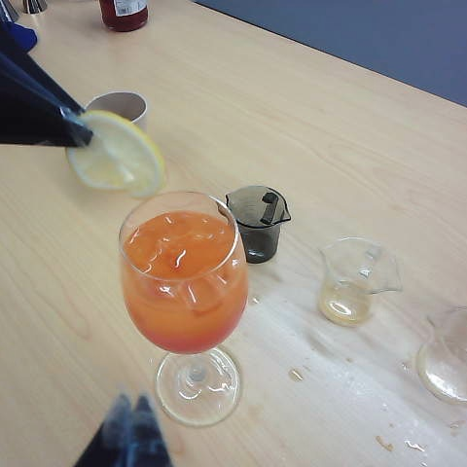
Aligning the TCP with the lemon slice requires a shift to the left.
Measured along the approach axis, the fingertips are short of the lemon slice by 14 cm.
